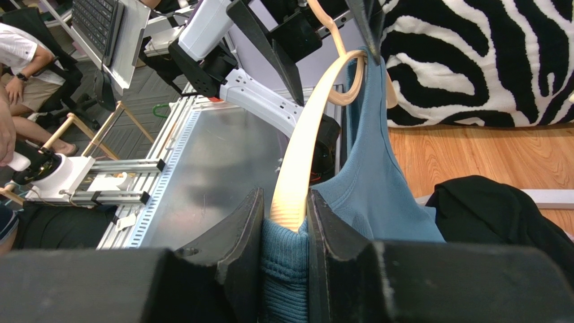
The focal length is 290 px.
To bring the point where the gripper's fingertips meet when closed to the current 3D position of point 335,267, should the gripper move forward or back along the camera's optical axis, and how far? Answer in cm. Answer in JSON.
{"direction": "back", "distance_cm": 9.6}

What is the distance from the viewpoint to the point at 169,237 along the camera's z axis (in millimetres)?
687

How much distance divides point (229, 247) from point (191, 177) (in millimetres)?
759

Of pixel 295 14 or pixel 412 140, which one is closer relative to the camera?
pixel 295 14

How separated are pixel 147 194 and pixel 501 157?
844 millimetres

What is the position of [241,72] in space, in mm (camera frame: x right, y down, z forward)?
(-86, -179, 589)

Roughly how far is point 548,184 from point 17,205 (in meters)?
1.311

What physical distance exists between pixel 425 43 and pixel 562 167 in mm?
360

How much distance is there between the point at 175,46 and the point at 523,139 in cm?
73.6

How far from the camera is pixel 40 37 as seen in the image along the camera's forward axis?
2.287 m

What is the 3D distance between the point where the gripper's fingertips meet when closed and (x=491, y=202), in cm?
40.8

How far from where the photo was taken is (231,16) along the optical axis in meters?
0.297

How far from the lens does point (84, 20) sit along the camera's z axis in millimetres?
752

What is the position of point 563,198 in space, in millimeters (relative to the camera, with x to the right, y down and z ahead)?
(493, 68, 506)

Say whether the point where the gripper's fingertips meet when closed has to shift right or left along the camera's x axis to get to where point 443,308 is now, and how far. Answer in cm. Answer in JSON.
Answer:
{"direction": "right", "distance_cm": 1.7}

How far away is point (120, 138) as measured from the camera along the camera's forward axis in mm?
2294

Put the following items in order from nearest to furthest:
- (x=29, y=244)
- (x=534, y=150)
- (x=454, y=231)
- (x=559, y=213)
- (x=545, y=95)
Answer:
1. (x=454, y=231)
2. (x=559, y=213)
3. (x=545, y=95)
4. (x=534, y=150)
5. (x=29, y=244)

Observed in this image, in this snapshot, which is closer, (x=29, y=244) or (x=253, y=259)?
(x=253, y=259)

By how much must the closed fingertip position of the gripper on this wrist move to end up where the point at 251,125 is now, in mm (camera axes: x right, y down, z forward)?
(-94, -121, 721)

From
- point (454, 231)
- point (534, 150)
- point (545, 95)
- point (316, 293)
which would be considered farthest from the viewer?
point (534, 150)

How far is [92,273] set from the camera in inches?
1.27

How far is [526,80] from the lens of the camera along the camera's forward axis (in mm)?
546

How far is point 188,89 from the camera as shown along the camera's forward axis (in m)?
1.084

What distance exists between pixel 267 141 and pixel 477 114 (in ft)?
1.655

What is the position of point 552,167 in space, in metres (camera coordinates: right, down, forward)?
(0.531, 0.013, 0.565)

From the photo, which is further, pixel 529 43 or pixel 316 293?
pixel 529 43

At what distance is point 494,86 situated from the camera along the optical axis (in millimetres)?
568
